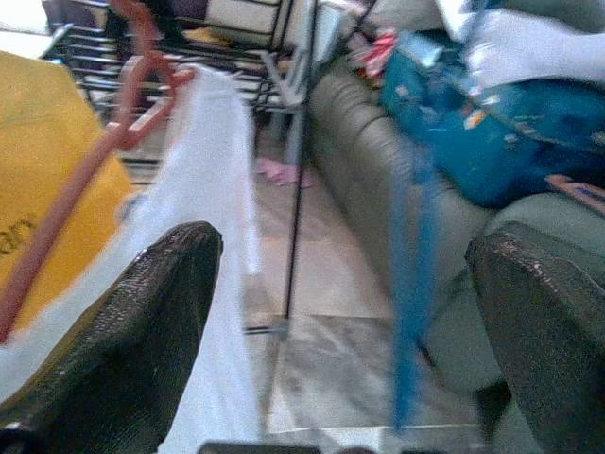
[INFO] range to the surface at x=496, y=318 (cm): 8.8
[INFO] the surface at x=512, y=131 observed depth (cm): 80.2
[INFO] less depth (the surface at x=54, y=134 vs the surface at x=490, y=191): surface at x=54, y=134
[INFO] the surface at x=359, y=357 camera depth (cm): 98.5
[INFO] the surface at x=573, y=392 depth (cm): 6.5
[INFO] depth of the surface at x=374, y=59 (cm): 127.7
